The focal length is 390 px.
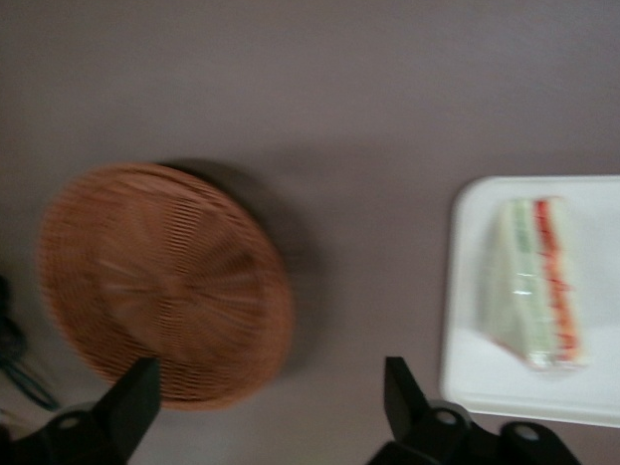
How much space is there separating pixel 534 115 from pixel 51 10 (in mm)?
476

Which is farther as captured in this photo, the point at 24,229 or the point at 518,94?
the point at 24,229

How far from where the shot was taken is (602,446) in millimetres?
418

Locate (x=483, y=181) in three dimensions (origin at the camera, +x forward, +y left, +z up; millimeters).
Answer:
(357, -160, 47)

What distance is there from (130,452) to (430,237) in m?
0.323

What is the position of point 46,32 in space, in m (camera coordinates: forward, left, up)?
(0.400, 0.273, 0.207)

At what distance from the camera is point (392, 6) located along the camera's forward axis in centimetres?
32.9

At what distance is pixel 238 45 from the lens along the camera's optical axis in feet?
1.195

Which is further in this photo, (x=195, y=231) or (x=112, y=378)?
(x=112, y=378)

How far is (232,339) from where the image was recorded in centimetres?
45.4

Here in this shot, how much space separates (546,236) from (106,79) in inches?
18.24

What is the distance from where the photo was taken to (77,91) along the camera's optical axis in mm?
413

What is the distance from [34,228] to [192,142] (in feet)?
0.838

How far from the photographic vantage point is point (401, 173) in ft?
1.216

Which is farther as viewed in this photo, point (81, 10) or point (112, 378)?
point (112, 378)

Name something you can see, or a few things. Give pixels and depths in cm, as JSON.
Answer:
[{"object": "tray", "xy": [466, 291], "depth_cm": 39.2}, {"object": "basket", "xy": [163, 284], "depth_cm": 45.8}, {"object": "sandwich", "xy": [537, 282], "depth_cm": 35.5}]

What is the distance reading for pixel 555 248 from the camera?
35.4cm

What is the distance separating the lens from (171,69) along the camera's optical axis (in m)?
0.385
